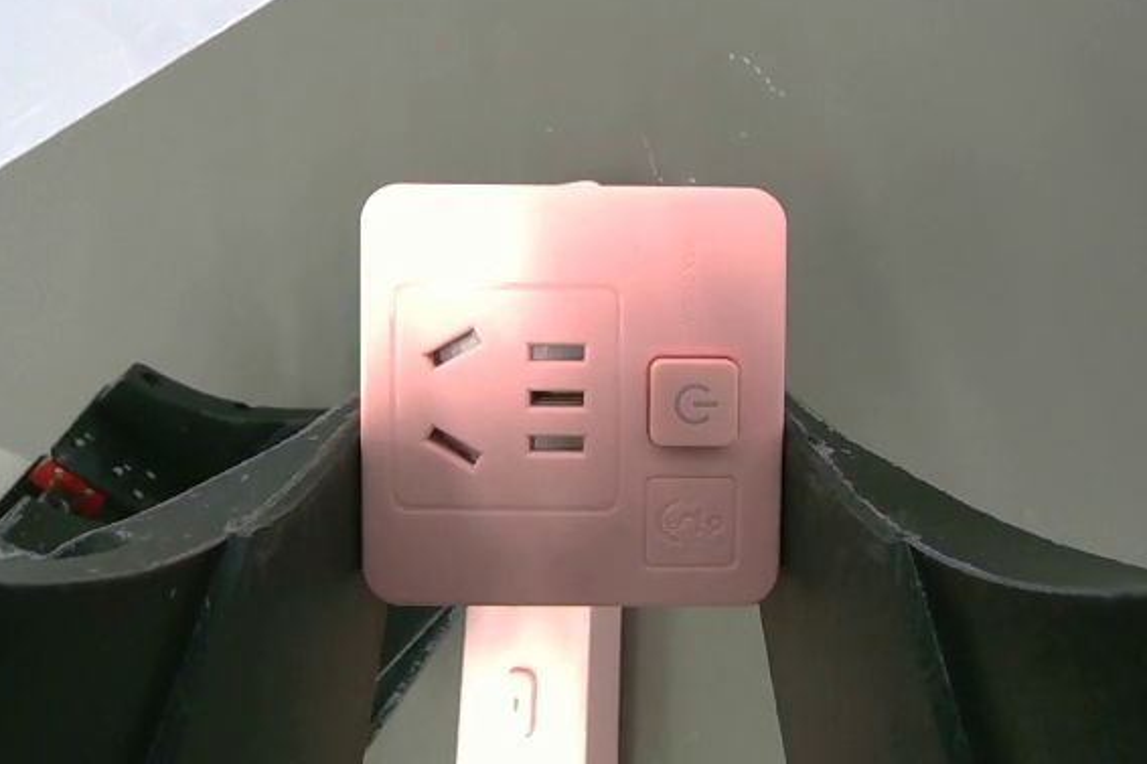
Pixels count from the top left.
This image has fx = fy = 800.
Prompt: How far does the socket at (x=572, y=363) lie from the point of view of this shot? No need to be exact.
Response: Approximately 0.11 metres

Prompt: The socket at (x=572, y=363) — how wide is it in reality? No need to be exact.
Response: Approximately 0.06 metres

